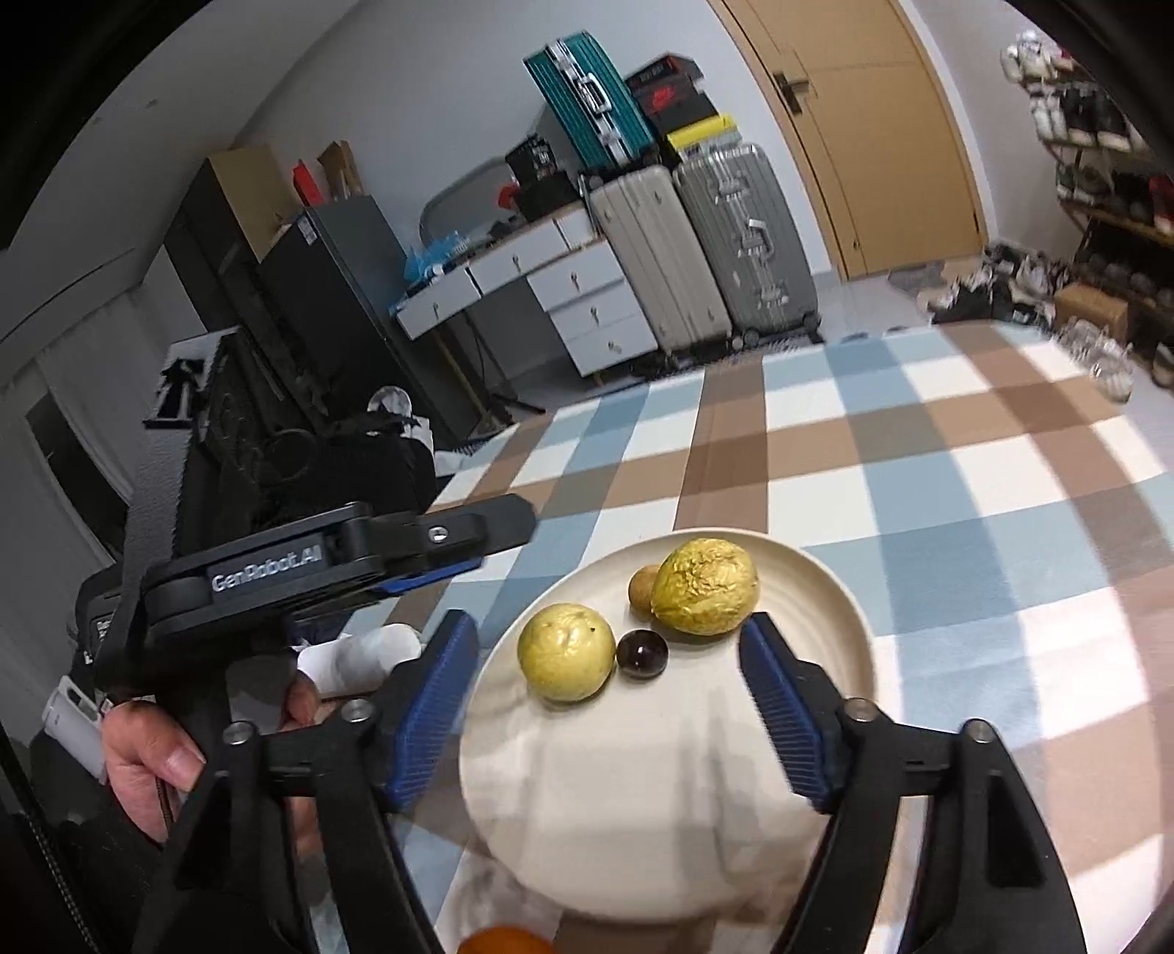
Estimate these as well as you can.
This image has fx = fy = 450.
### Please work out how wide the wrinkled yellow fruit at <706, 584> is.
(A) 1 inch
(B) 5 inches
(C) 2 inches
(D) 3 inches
C

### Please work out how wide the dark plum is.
1 inch

